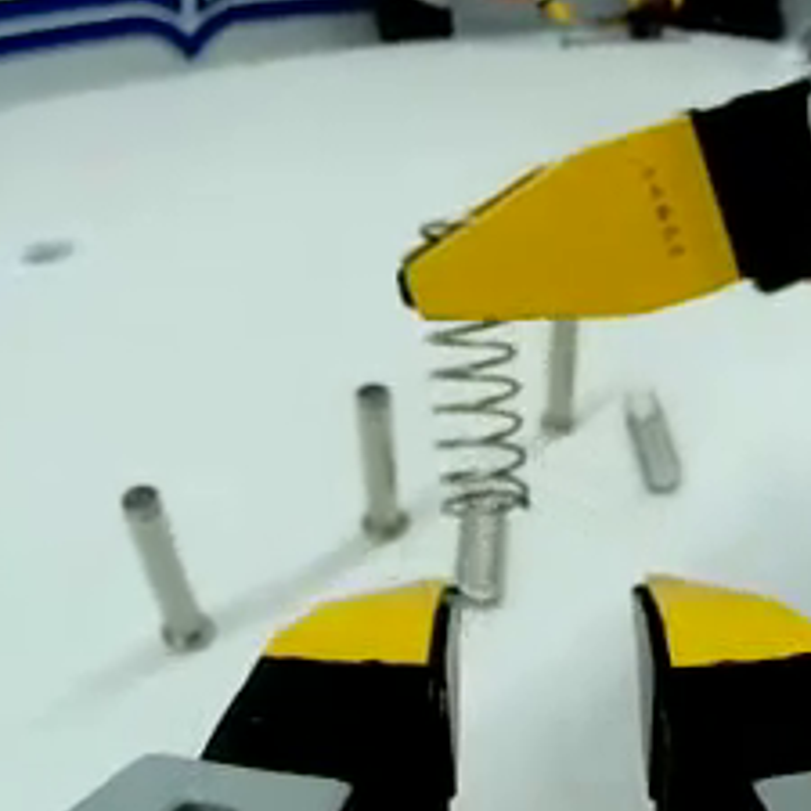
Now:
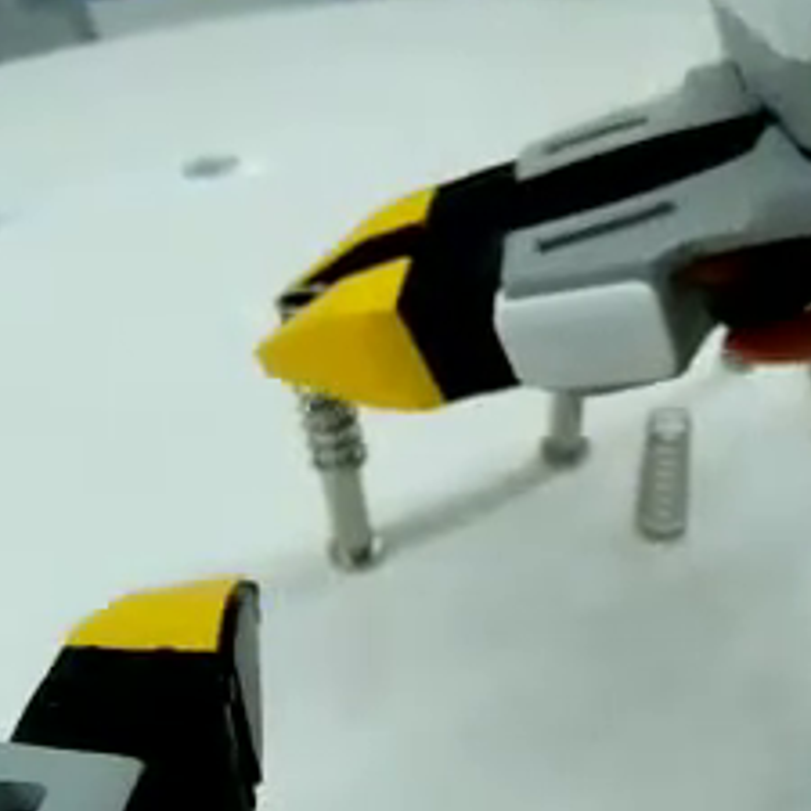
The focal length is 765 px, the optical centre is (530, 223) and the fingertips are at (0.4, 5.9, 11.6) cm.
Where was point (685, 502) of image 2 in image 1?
[502, 569]
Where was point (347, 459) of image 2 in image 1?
[166, 546]
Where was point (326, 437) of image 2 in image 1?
[145, 527]
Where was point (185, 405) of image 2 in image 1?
[32, 500]
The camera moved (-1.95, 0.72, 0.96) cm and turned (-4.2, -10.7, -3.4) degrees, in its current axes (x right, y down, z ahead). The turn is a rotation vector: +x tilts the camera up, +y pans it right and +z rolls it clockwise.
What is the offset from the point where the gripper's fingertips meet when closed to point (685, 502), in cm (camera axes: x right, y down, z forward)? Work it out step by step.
Match in image 1: (502, 569)
Lens distortion: too large to triangulate
Depth by eye ≈ 23.0 cm
Right of the camera ≈ 5.0 cm
Down from the camera ≈ 8.9 cm
Offset = (right, down, depth) - fingertips = (5.0, 8.9, 23.0) - (0.4, 5.9, 11.6) = (4.6, 3.0, 11.4) cm
Between the fingers? no
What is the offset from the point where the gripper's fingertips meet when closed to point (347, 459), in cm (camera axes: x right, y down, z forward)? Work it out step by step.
Match in image 1: (166, 546)
Lens distortion: too large to triangulate
Depth by eye ≈ 18.9 cm
Right of the camera ≈ -4.8 cm
Down from the camera ≈ 6.2 cm
Offset = (right, down, depth) - fingertips = (-4.8, 6.2, 18.9) - (0.4, 5.9, 11.6) = (-5.2, 0.3, 7.3) cm
Between the fingers? no
